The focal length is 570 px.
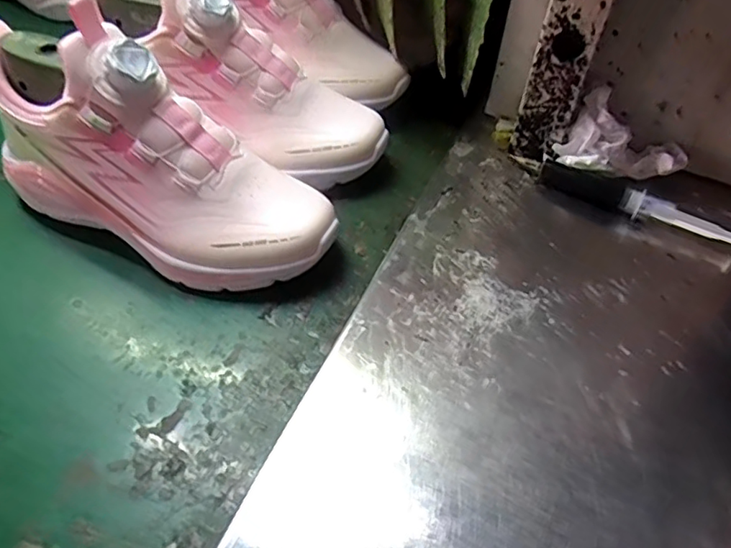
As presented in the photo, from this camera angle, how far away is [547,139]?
17.52 inches

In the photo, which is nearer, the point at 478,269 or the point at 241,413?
the point at 241,413

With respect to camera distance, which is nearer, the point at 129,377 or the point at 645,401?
the point at 645,401

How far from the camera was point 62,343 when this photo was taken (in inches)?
14.19

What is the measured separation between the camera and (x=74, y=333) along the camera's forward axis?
366 mm

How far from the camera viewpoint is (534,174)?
1.449ft

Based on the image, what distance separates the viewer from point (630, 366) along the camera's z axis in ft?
1.08

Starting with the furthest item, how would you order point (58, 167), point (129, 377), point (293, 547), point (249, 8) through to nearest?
point (249, 8), point (58, 167), point (129, 377), point (293, 547)

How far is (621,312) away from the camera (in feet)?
1.17

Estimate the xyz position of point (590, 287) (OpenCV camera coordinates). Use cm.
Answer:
(14.9, 0.9, 37.0)

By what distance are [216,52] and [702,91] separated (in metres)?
0.36

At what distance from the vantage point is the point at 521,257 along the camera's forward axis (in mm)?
385

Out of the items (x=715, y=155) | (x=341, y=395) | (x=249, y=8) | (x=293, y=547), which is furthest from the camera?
(x=249, y=8)

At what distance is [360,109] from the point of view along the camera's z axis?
462mm

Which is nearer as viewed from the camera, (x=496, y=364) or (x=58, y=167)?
(x=496, y=364)

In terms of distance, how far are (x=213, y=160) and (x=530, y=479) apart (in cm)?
26.7

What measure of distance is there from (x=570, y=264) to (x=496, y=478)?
0.17 m

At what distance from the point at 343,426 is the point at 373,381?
3.1 cm

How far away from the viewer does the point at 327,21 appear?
1.646 feet

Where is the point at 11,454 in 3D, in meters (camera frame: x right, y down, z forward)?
(-0.187, 0.096, 0.312)

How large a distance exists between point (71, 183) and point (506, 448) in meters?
0.33

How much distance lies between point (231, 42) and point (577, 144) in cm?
27.0

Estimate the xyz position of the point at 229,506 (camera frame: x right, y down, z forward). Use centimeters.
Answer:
(-6.9, 12.0, 29.6)
